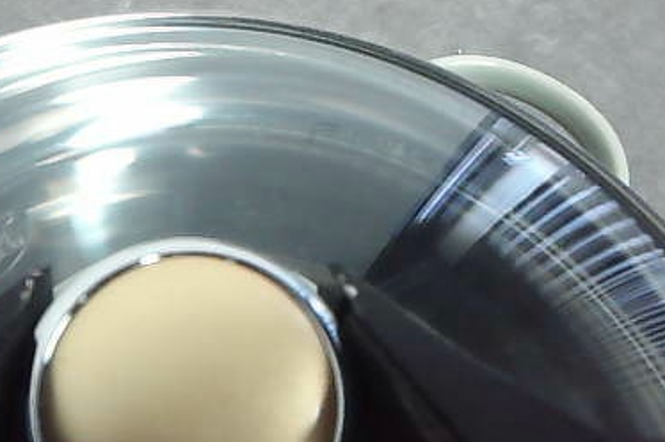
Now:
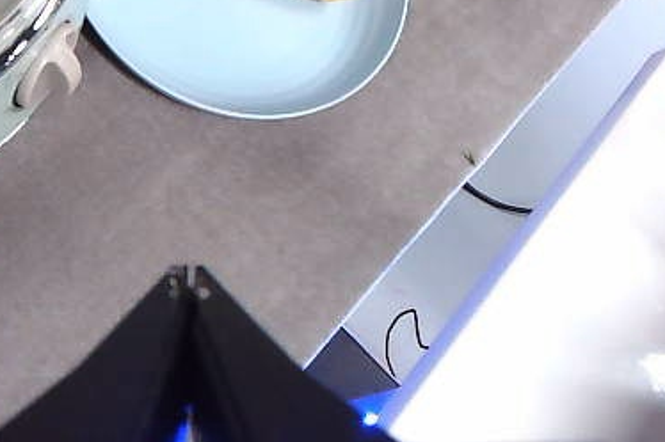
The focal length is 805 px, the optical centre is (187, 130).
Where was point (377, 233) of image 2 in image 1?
out of view
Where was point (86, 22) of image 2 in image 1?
out of view
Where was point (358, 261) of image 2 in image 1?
out of view
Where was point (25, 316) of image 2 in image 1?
out of view
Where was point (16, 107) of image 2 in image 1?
out of view
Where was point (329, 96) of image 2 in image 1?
out of view
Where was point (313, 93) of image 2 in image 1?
out of view
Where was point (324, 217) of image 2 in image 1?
out of view
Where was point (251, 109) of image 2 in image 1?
out of view
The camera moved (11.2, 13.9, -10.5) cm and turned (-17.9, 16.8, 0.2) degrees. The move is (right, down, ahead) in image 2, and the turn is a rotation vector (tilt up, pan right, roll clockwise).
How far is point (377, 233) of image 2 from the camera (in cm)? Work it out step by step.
Match in image 1: out of view, so can't triangulate
Estimated depth ≈ 42.6 cm
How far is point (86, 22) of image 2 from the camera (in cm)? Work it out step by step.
Match in image 1: out of view, so can't triangulate
Estimated depth ≈ 41.8 cm
